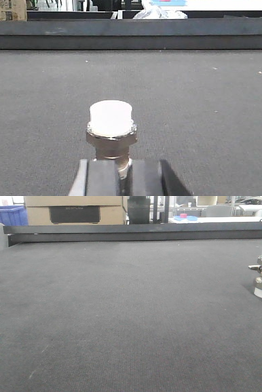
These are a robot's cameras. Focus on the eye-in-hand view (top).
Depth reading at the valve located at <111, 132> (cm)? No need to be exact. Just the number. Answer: 27
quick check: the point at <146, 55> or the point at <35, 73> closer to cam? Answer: point at <35, 73>
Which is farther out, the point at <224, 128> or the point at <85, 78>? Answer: point at <85, 78>
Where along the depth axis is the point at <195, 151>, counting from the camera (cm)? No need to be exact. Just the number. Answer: 44
